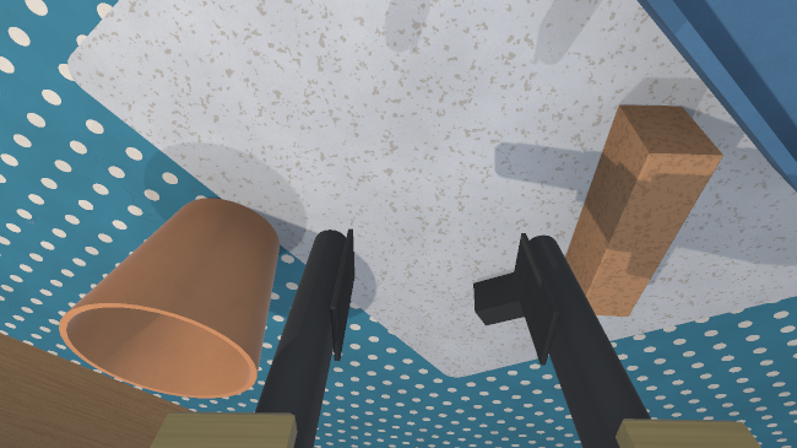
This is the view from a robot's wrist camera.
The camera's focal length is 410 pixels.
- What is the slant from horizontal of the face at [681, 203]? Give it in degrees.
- roughly 0°
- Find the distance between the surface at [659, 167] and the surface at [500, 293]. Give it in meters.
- roughly 0.126 meters
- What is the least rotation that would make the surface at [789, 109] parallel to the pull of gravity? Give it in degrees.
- roughly 90°
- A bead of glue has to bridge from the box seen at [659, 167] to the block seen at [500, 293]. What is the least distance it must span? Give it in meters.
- roughly 0.028 meters
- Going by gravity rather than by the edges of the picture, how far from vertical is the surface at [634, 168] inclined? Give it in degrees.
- roughly 1°
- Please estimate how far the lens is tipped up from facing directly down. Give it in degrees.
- roughly 46°
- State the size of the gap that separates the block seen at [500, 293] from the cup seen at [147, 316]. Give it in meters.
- roughly 0.120 meters
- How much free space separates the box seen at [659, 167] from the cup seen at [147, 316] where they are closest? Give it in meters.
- roughly 0.163 meters
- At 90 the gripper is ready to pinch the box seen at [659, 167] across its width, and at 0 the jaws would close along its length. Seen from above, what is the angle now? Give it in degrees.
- roughly 87°
